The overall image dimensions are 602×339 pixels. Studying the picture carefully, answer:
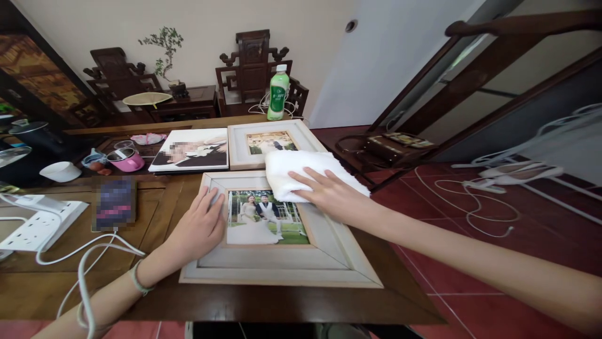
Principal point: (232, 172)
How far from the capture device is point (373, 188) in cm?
112.0

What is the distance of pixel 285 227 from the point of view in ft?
0.867

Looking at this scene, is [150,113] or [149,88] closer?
[150,113]

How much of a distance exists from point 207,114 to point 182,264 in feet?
3.712

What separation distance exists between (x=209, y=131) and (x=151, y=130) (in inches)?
14.62

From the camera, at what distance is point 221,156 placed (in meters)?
0.408

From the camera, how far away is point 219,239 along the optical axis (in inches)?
9.30

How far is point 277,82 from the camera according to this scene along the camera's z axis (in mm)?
491

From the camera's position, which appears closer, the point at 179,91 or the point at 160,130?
the point at 160,130

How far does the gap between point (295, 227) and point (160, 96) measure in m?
1.288

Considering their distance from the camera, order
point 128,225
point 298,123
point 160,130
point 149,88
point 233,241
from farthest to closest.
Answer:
1. point 149,88
2. point 160,130
3. point 298,123
4. point 128,225
5. point 233,241

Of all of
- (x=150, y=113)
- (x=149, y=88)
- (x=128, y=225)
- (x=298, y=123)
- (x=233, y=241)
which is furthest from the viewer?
(x=149, y=88)

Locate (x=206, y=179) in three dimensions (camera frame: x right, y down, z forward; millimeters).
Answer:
(-61, 21, 348)

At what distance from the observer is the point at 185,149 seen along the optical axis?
1.434 feet

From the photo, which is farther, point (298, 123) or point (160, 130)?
point (160, 130)

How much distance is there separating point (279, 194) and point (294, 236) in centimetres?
9.4

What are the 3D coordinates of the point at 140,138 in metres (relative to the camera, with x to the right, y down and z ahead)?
(-0.386, -0.196, 0.636)

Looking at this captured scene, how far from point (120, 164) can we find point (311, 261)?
0.550 metres

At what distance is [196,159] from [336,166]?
1.076 ft

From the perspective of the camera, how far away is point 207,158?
1.320 ft

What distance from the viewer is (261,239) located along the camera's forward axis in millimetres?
251

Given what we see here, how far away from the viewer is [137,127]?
72.0 cm

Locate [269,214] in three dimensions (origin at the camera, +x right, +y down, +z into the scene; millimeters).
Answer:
(71, 104, 287)
